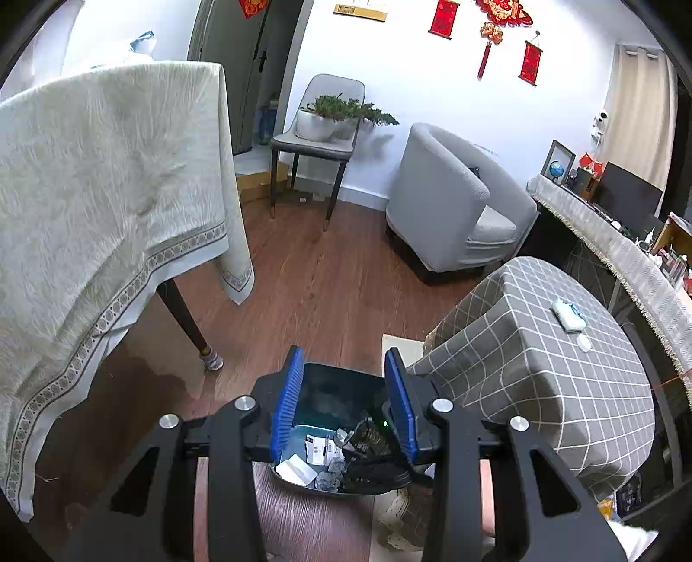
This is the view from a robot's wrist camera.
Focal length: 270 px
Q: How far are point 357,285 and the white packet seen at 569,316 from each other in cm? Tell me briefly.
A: 86.0 cm
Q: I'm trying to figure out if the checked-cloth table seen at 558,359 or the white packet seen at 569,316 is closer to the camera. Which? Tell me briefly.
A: Should be the checked-cloth table.
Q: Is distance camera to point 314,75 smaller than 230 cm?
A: Yes.
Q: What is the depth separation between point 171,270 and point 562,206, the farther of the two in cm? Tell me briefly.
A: Point 562,206 is 81.9 cm farther back.
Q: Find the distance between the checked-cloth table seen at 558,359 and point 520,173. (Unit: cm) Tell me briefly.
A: About 174.1 cm apart.
